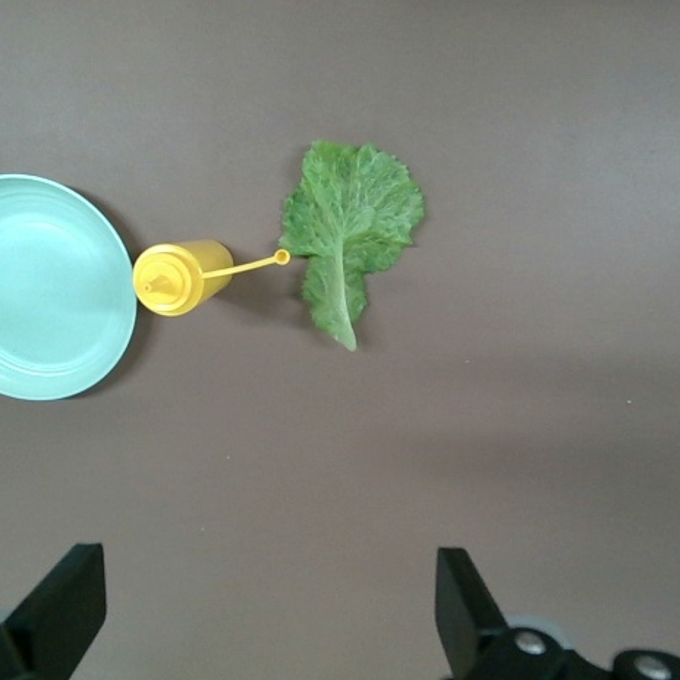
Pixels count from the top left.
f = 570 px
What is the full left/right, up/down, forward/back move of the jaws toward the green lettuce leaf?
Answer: 4.8 centimeters to the right, 14.2 centimeters up and 33.1 centimeters forward
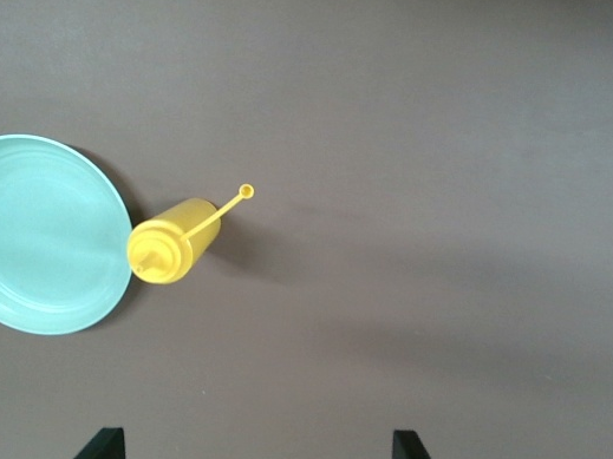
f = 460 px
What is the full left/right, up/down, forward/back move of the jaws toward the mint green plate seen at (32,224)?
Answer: 25.1 centimeters to the left, 7.5 centimeters up and 30.9 centimeters forward
